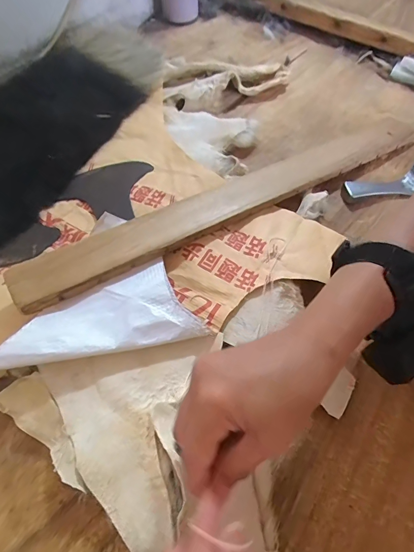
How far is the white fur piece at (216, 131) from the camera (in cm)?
46.6
